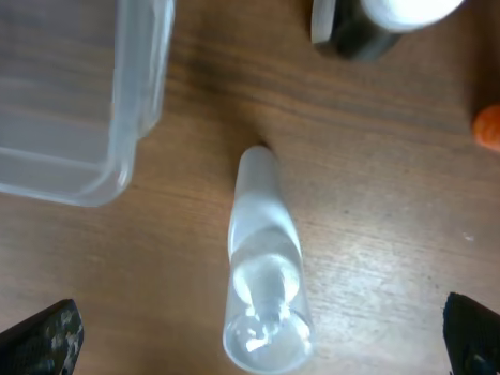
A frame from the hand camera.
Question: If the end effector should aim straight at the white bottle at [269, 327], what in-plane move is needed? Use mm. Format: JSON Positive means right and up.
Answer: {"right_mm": 7, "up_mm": -16}

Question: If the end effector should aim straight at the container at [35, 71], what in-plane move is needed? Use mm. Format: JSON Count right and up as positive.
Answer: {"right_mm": -133, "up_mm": 51}

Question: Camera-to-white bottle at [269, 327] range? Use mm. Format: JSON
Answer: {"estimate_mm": 113}

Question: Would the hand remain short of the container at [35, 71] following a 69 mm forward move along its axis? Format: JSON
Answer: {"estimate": true}

